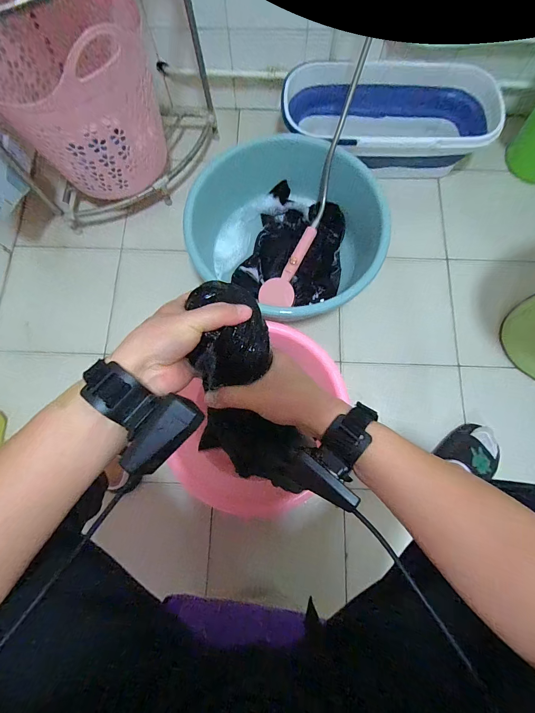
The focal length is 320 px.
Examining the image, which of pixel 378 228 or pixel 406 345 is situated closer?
pixel 378 228

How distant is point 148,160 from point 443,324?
0.843 metres

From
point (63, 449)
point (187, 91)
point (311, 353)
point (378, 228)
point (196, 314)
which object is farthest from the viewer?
point (187, 91)

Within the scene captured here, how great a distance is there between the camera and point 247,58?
0.859m

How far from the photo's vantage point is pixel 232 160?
0.735 m

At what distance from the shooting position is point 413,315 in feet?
2.776

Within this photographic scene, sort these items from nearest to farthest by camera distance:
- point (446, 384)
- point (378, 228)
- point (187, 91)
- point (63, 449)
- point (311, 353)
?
point (63, 449)
point (311, 353)
point (378, 228)
point (446, 384)
point (187, 91)

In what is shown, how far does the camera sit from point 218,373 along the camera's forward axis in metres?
0.324

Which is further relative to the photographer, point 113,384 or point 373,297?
point 373,297

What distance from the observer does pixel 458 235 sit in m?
1.125

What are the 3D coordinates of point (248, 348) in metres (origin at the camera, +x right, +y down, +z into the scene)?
(-0.019, -0.008, 0.320)

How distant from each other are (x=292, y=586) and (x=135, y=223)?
1008 millimetres

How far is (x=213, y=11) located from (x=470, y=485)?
109.8 centimetres

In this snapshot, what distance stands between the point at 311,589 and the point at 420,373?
0.562 metres

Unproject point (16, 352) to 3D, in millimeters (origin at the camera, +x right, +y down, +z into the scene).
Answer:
(-668, -11, 851)

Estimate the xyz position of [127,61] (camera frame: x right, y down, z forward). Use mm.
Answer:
(-246, -519, 563)

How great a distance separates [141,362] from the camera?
0.870 ft

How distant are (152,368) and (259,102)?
1.040 m

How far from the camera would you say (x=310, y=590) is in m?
0.705

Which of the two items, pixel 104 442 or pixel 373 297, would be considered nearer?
pixel 104 442

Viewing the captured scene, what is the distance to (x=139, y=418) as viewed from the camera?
0.846 feet

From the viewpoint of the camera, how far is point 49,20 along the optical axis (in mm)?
694

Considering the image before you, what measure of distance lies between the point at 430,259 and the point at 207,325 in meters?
0.782
